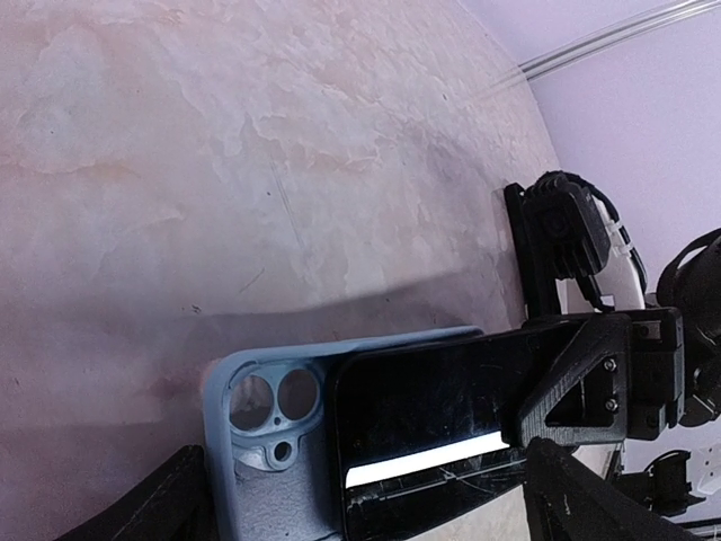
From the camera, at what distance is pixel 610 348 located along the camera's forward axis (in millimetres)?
161

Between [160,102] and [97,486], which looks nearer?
[97,486]

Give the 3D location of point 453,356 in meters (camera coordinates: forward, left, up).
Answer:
(0.139, -0.033, -0.031)

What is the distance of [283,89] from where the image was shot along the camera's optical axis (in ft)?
0.523

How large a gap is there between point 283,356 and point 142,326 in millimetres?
43

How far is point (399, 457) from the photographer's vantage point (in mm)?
125

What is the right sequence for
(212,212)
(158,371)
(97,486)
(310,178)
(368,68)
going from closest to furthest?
(97,486) → (158,371) → (212,212) → (310,178) → (368,68)

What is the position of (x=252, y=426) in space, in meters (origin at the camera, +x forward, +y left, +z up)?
(0.109, 0.032, -0.046)

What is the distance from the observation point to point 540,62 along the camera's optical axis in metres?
0.690

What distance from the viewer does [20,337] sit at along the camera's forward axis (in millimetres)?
70

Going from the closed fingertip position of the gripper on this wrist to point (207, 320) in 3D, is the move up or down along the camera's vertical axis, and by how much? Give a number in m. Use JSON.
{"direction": "up", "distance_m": 0.036}

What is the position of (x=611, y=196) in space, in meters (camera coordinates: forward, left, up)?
(0.645, -0.473, 0.141)

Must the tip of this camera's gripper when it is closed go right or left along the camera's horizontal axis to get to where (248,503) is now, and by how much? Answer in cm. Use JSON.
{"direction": "left", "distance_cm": 3.5}

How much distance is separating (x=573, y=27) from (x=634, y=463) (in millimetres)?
858

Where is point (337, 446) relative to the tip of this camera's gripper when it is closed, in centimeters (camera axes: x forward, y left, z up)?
(2.3, 0.9, -0.5)

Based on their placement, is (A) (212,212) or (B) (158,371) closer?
(B) (158,371)

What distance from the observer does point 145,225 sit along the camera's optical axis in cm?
10.3

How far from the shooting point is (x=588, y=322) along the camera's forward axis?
17.4 centimetres

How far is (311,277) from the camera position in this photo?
147 millimetres

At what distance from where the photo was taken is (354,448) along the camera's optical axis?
11.9cm

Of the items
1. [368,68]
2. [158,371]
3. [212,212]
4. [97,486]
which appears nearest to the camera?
[97,486]

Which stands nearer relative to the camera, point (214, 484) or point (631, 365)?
point (214, 484)

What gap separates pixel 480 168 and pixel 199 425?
0.926 feet

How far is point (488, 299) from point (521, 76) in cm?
56.4

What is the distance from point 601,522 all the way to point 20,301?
0.136 m

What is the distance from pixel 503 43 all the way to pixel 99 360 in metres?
0.778

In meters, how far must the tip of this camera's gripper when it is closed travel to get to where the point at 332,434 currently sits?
0.028
